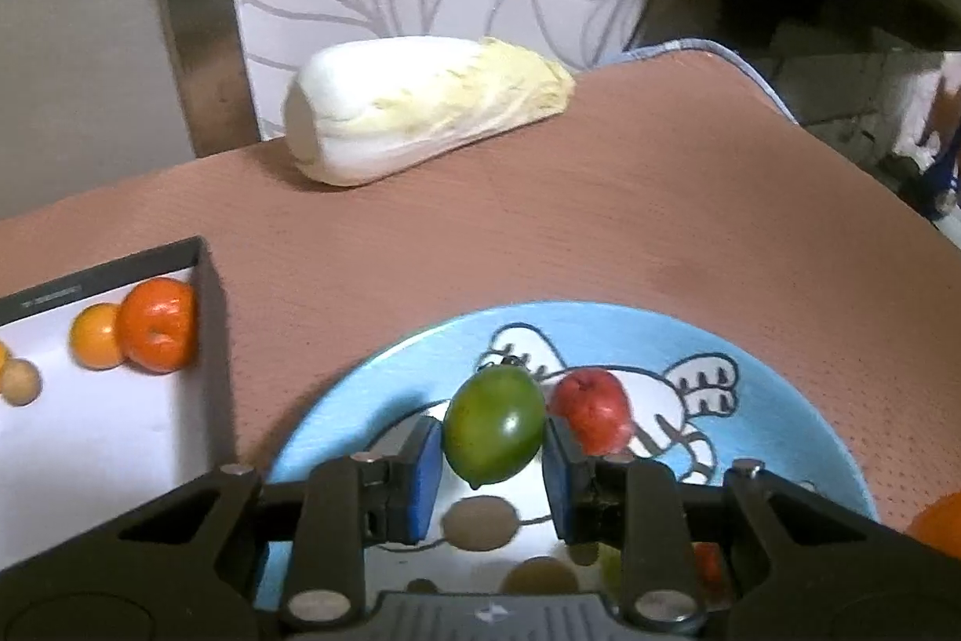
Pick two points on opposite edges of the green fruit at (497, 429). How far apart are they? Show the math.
Real span: about 2.6 cm
Endpoints: (462, 387), (526, 464)
Apparent span = sqrt((526 - 462)^2 + (464 - 387)^2) = 100 px
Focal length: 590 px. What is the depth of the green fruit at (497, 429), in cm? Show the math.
Depth = focal length * real span / apparent span = 590 * 2.6 / 100 = 15.3 cm
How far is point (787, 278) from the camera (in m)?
0.29
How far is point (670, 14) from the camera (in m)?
0.56
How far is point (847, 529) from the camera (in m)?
0.07
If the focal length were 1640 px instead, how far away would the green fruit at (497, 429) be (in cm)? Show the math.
Depth = focal length * real span / apparent span = 1640 * 2.6 / 100 = 42.6 cm
